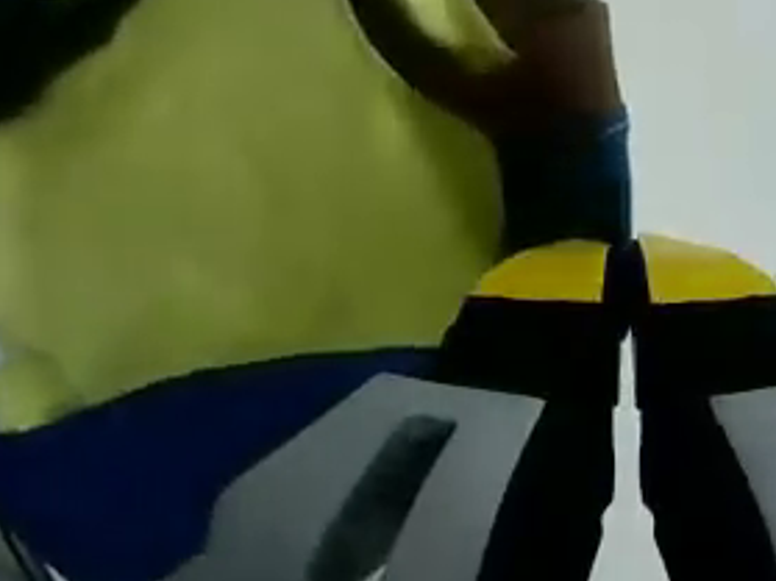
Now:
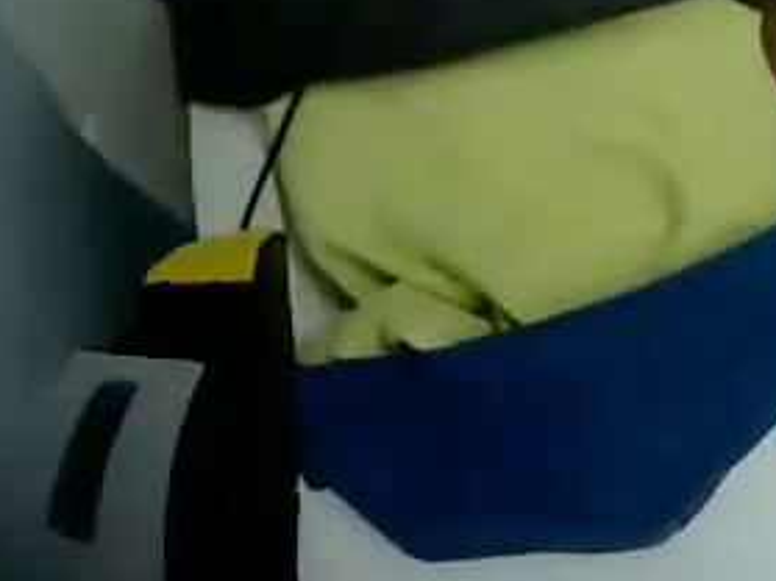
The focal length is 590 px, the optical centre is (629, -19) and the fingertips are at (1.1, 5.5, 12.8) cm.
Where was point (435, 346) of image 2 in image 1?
[11, 429]
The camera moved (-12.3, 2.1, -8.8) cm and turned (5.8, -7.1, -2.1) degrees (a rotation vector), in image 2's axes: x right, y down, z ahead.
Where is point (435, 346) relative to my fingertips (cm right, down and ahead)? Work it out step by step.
Same point in image 1: (11, 429)
Lens distortion: too large to triangulate
Depth by eye ≈ 17.6 cm
Right of the camera ≈ -7.0 cm
Down from the camera ≈ 13.3 cm
From the fingertips = (right, down, depth) - fingertips = (-7.0, 13.3, 17.6) - (1.1, 5.5, 12.8) = (-8.1, 7.8, 4.8) cm
If I closed now, would that point be between the fingertips? no
